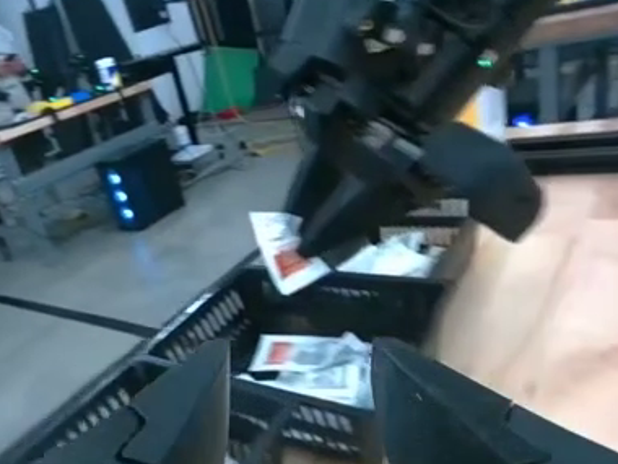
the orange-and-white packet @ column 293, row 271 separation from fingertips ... 0.15 metres
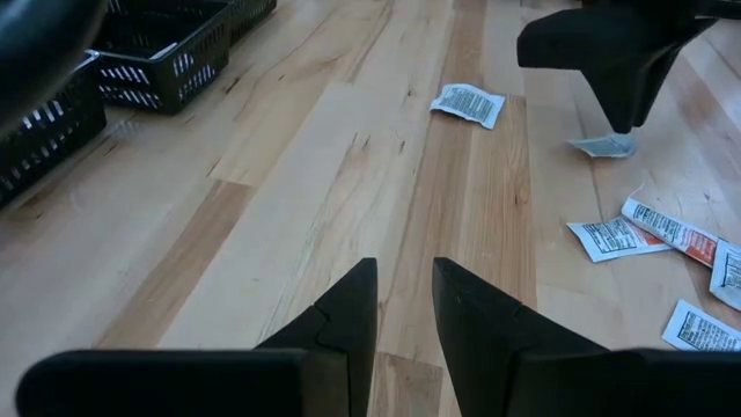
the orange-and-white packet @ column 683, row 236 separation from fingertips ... 0.22 metres
